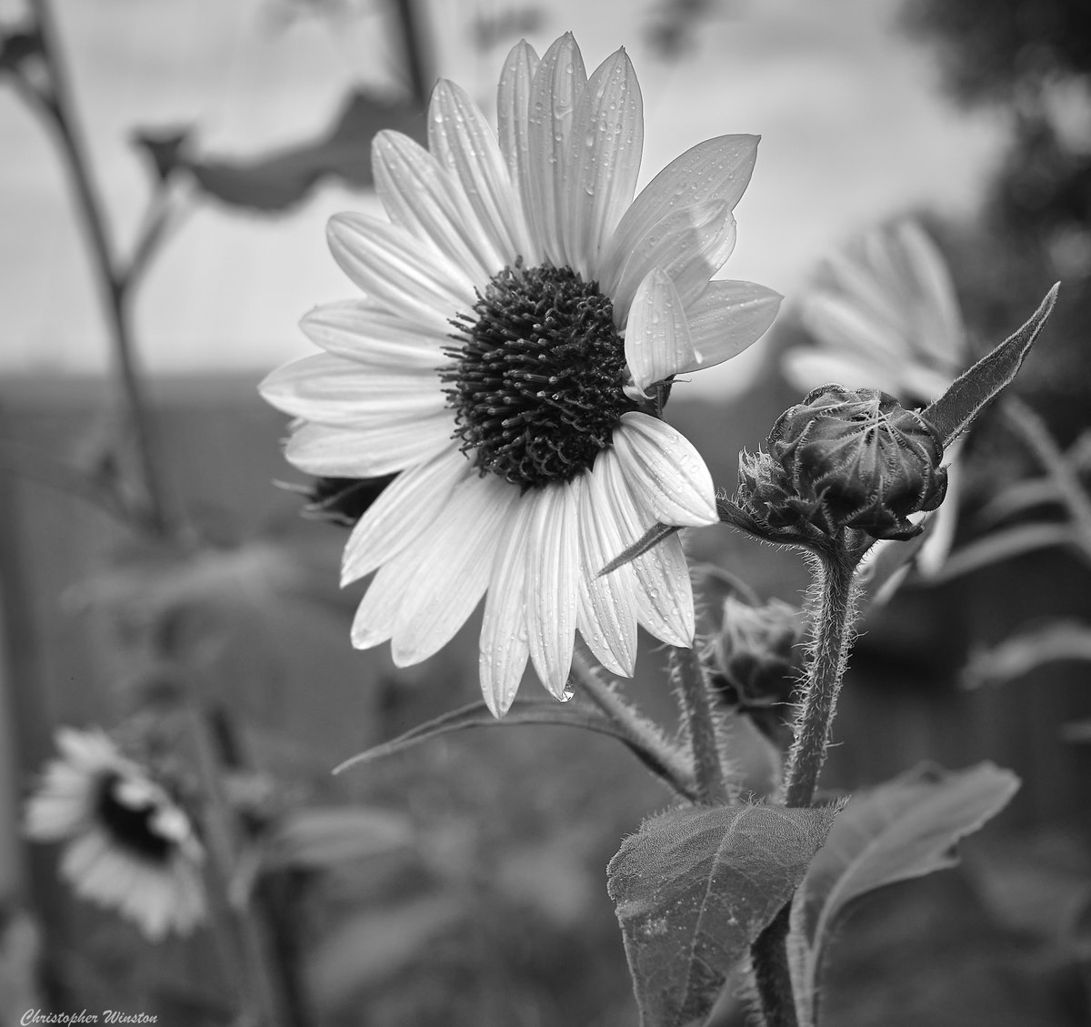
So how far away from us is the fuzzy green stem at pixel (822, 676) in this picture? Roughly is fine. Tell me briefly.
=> About 23 centimeters from the camera.
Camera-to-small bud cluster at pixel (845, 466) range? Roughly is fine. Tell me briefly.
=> Somewhere near 22 centimeters.
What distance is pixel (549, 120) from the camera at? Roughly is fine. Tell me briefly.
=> 24 centimeters.
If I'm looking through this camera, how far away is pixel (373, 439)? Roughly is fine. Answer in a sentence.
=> It's about 26 centimeters away.
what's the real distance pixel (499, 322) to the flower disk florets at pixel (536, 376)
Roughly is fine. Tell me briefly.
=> Roughly 1 centimeter in a straight line.
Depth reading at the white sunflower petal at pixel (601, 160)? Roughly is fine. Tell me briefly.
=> About 24 centimeters from the camera.
